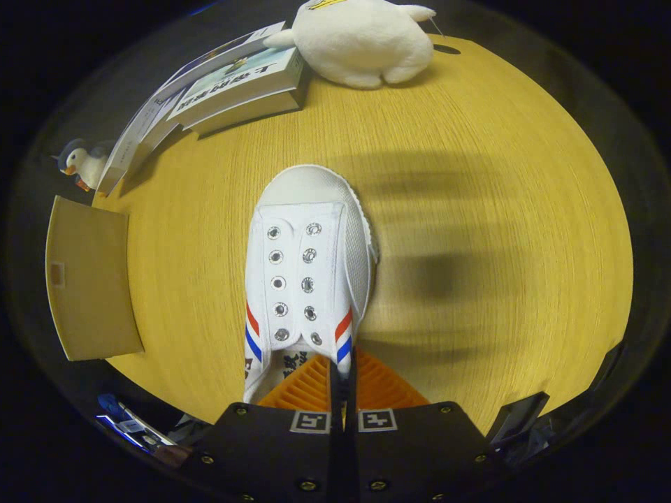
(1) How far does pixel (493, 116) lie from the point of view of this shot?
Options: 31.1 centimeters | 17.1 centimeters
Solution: 17.1 centimeters
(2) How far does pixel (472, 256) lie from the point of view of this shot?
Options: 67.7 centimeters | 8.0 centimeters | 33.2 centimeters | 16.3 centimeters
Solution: 16.3 centimeters
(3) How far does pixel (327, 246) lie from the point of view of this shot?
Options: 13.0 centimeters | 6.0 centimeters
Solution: 13.0 centimeters
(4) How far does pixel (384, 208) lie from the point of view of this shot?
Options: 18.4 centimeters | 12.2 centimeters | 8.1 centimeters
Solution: 18.4 centimeters
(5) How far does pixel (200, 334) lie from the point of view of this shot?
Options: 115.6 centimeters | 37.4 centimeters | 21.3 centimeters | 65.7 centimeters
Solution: 21.3 centimeters
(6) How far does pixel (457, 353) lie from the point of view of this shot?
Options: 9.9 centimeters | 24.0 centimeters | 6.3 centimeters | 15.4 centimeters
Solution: 15.4 centimeters
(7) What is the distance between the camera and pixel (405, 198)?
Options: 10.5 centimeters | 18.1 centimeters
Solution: 18.1 centimeters
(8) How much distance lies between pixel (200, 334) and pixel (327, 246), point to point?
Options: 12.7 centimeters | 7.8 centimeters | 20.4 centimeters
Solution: 20.4 centimeters
